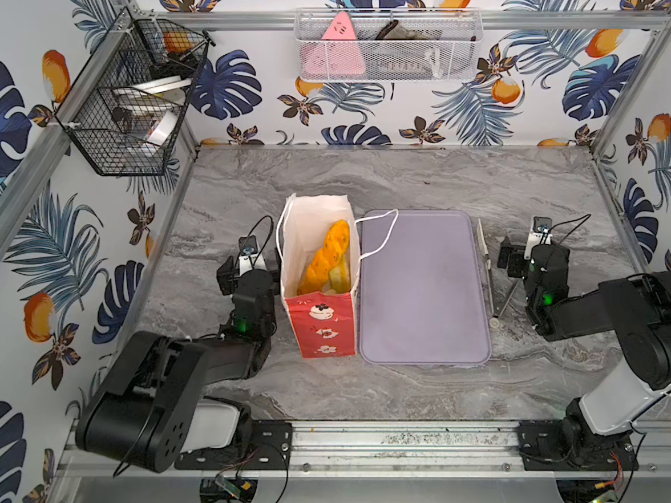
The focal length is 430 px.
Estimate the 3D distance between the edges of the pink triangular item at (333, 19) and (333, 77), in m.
0.12
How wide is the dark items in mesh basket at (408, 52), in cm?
11.1
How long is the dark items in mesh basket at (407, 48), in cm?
18.0
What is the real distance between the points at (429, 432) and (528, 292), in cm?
31.5
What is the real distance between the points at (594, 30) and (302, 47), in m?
0.68
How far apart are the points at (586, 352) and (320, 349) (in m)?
0.54
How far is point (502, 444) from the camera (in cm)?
77.0
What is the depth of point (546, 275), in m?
0.75
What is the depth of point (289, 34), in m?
0.94
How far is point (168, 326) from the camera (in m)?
0.91
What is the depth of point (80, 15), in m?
0.81
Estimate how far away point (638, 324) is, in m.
0.49
